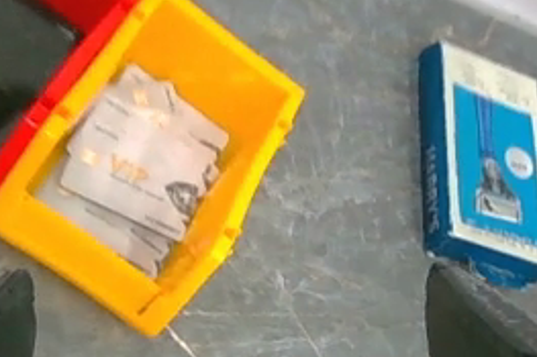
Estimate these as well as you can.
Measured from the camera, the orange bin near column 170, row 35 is 518 millimeters away.
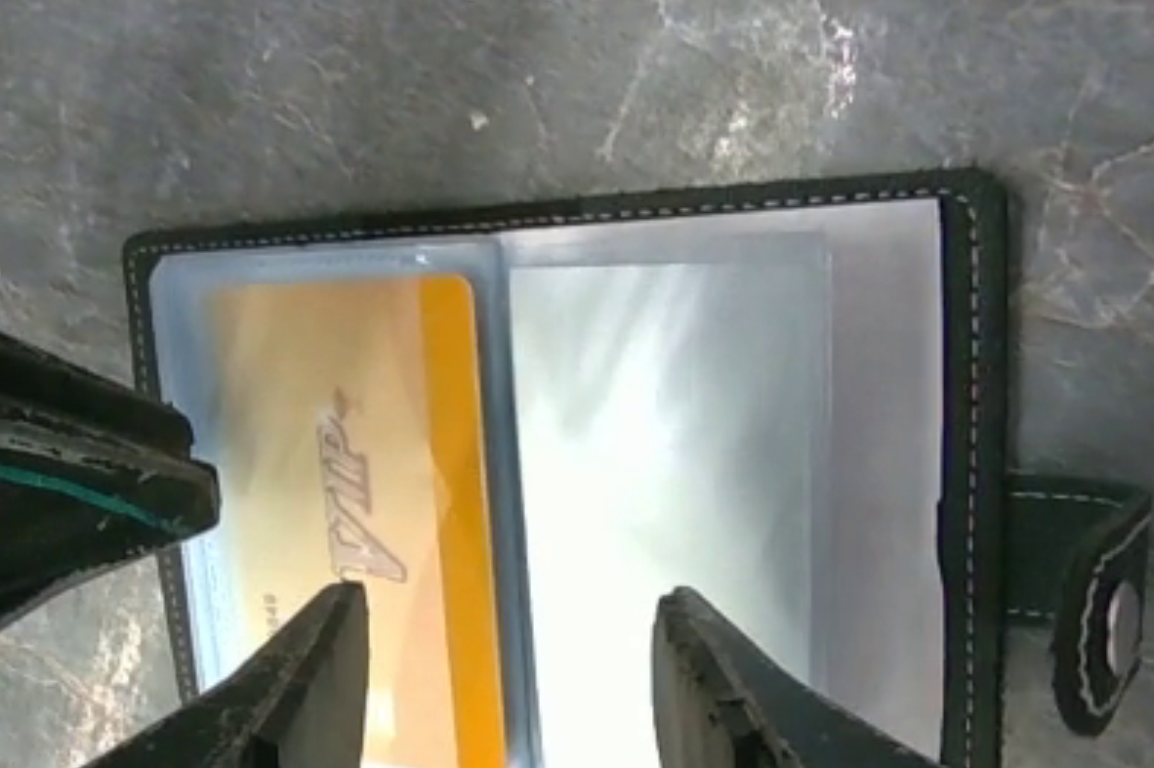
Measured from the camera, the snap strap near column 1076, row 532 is 151 millimeters away.
